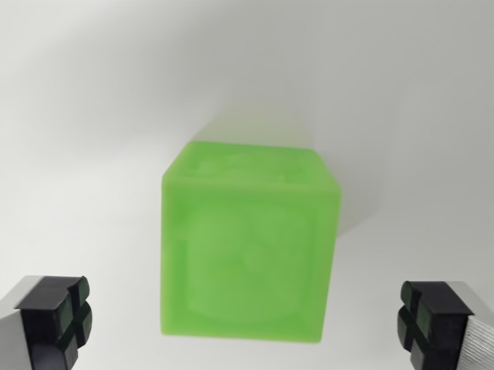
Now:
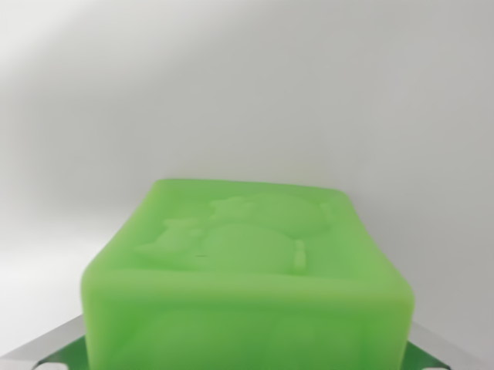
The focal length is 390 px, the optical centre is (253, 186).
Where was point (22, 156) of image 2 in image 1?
[98, 125]
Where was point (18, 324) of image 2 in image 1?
[88, 246]
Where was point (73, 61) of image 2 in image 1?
[136, 62]
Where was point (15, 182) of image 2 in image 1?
[93, 143]
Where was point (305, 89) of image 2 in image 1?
[288, 81]
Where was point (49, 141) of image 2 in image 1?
[117, 115]
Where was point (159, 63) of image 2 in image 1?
[192, 63]
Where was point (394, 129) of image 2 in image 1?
[347, 108]
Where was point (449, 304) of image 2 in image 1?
[389, 231]
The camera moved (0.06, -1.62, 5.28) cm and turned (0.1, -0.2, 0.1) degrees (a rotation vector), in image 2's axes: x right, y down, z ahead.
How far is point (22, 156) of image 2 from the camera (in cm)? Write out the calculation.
Match in image 1: (98, 125)
Lens distortion: small
Without the rotation = (98, 125) rotated by (-0.1, 0.2, -0.1) degrees = (100, 126)
Disparity in x = 100 − 22 = 78 px
Pixels from centre = 100 − 253 = -153 px
Depth = (focal length × move right − pixels from centre × move ahead) / disparity = (390 × 0.06 − (-153) × 5.28) / 78 = (23.4 − (-807.84)) / 78 = 831.24 / 78 = 10.7 cm
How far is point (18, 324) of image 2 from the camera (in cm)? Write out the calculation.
Match in image 1: (88, 246)
Lens distortion: small
Without the rotation = (88, 246) rotated by (-0.1, 0.2, -0.1) degrees = (90, 247)
Disparity in y = 247 − 324 = -77 px
Pixels from centre = 247 − 186 = 61 px
Depth = (focal length × move down − pixels from centre × move ahead) / disparity = (390 × (-1.62) − 61 × 5.28) / (-77) = (-631.8 − 322.08) / (-77) = -953.88 / (-77) = 12.4 cm
